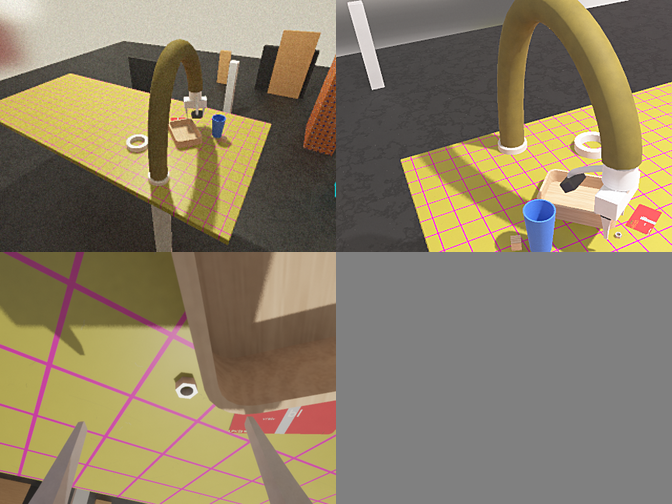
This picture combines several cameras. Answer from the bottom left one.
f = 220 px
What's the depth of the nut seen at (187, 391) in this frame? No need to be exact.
0.15 meters

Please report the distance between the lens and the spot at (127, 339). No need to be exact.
0.12 meters

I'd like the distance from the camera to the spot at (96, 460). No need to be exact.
0.21 meters

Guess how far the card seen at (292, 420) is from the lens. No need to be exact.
0.17 meters

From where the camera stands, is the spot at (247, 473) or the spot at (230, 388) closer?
The spot at (230, 388)

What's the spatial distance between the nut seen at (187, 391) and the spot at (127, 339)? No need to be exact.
0.05 meters

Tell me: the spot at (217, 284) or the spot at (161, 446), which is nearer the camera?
The spot at (217, 284)

